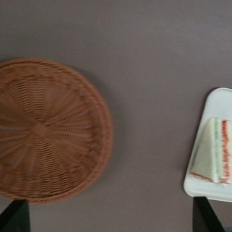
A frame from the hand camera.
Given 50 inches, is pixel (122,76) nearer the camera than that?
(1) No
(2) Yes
2
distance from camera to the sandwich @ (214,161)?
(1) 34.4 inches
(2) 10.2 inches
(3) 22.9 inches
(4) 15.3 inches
3
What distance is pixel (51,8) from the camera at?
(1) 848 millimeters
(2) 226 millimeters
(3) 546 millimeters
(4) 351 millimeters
3
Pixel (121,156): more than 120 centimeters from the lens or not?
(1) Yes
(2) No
2
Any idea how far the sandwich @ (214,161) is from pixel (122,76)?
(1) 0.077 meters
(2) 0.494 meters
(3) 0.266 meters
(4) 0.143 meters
3
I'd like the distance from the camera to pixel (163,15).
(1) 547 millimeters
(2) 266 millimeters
1
